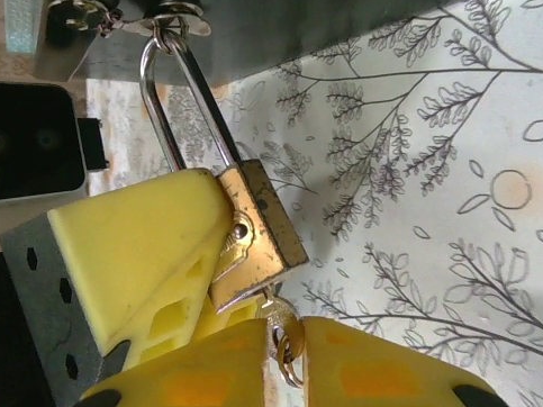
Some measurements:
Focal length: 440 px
Q: Move the jaws to point at the padlock at 262,225: how far each way?
A: Translate 0.4 cm left and 2.4 cm up.
Q: Straight-line distance, gripper fingertips to the key at 284,340?
A: My estimate: 0.7 cm.
Q: how far forward along the tool axis is the padlock at 262,225 relative to the finger tips
A: 0.8 cm from the fingertips.
